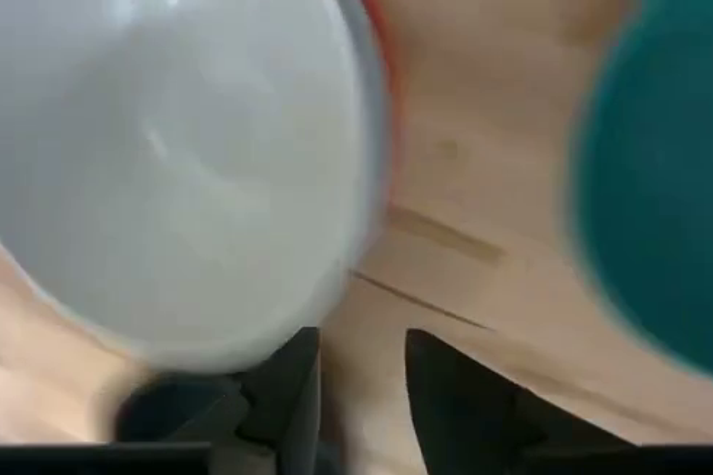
**To shove the white bowl at (224, 108) toward the middle of the image, which side of it do you press on, right or left?**
left

**Was the camera aimed too far left to have the white bowl at (224, 108) centred?**
no

